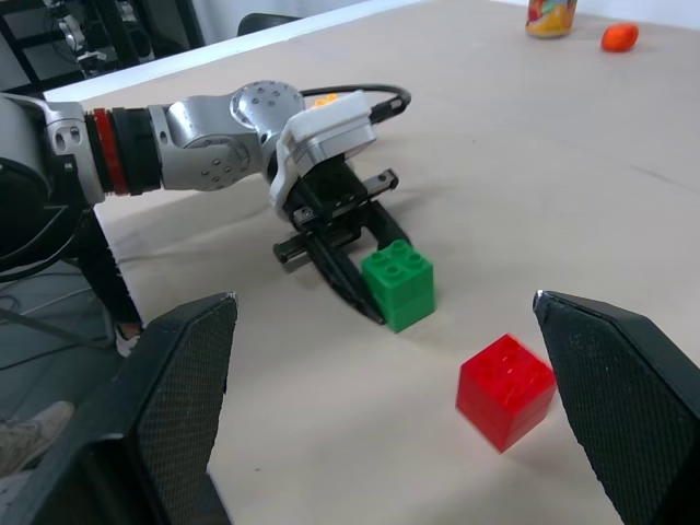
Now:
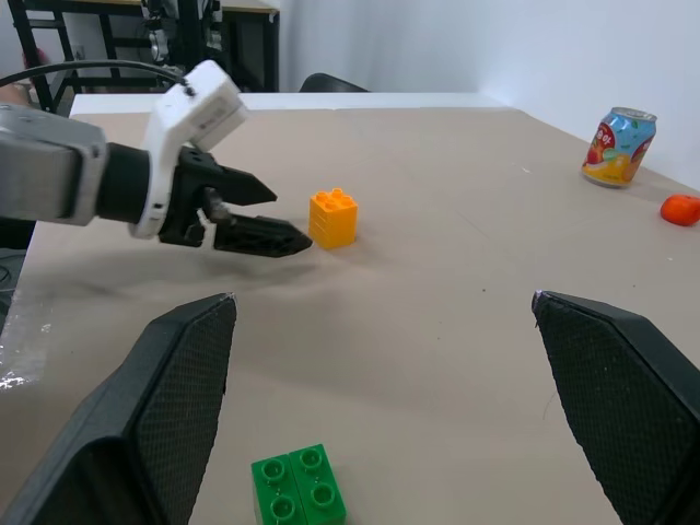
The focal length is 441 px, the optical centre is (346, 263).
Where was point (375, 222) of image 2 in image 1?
hidden
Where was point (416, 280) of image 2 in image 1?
[418, 149]
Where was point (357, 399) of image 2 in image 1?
[409, 233]
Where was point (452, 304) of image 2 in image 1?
[453, 157]
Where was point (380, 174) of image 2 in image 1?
[353, 81]
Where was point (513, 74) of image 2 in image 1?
out of view
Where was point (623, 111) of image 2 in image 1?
out of view
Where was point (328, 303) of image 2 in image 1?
hidden
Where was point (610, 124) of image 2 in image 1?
out of view
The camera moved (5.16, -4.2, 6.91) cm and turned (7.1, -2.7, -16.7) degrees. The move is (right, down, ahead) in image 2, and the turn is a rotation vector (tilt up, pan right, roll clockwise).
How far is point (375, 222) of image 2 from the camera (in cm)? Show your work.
Same point in image 1: hidden, so can't triangulate
Estimated depth ≈ 41.0 cm
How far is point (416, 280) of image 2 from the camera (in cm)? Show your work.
Same point in image 1: (418, 149)
Lens distortion: small
Without the rotation = (418, 149) rotated by (-7.1, 2.7, 16.7) degrees = (459, 232)
Shift in y = 232 - 280 = -48 px
Pixels from centre = 232 - 263 = -31 px
Depth = (focal length * move down - pixels from centre * move ahead) / shift = (441 * (-4.2) - (-31) * 6.91) / (-48) = (-1852.2 - (-214.21)) / (-48) = -1637.99 / (-48) = 34.1 cm
